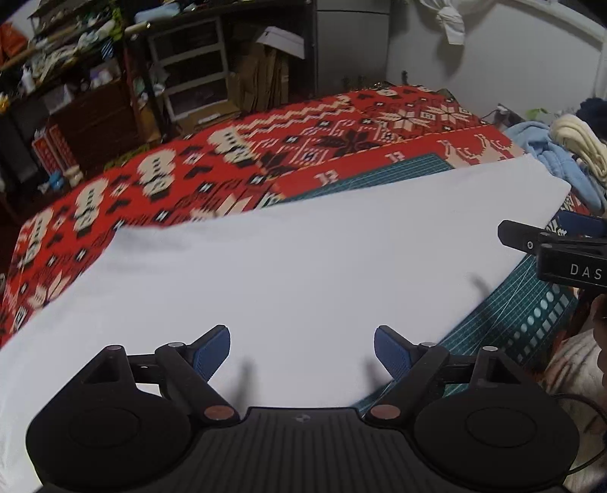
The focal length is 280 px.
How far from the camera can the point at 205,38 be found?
1.252 meters

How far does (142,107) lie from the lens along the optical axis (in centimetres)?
122.7

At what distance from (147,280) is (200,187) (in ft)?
0.527

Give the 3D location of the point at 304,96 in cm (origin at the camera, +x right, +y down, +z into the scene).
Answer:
(-0.4, -107.9, 158.1)

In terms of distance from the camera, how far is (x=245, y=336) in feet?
0.714

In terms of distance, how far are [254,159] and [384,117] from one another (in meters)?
0.257

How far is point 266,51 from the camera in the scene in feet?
4.128

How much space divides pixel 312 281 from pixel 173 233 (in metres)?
0.156

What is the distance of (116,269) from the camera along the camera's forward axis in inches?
9.82

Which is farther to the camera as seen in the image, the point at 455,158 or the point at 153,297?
the point at 455,158

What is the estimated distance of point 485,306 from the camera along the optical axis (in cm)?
22.9

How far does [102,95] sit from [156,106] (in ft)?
1.217

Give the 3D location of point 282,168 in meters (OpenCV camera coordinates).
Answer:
(-0.030, -0.131, 0.367)

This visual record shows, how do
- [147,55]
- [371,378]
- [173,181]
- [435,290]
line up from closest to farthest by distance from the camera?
[371,378] < [435,290] < [173,181] < [147,55]

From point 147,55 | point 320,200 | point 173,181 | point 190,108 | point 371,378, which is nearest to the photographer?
point 371,378

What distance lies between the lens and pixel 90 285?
0.781 ft

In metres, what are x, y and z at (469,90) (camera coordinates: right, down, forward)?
(0.891, -0.950, 1.121)

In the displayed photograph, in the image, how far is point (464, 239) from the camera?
269 mm

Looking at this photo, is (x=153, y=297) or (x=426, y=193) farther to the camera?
(x=426, y=193)

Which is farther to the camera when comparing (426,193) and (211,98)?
(211,98)

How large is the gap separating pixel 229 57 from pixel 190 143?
5.132 feet

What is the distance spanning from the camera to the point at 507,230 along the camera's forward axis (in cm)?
18.0

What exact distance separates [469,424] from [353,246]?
22.2 centimetres
